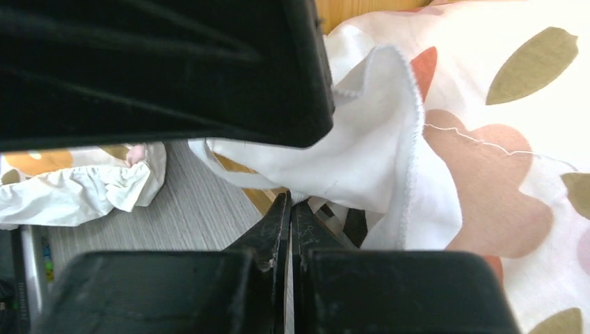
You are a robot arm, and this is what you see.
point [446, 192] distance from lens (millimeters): 99
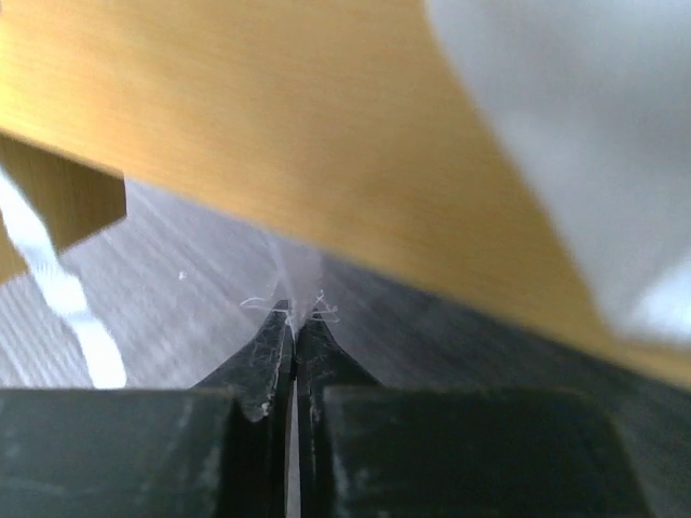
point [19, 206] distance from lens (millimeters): 105
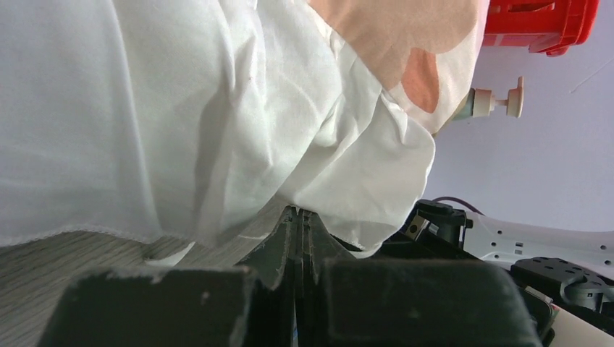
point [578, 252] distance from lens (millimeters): 381
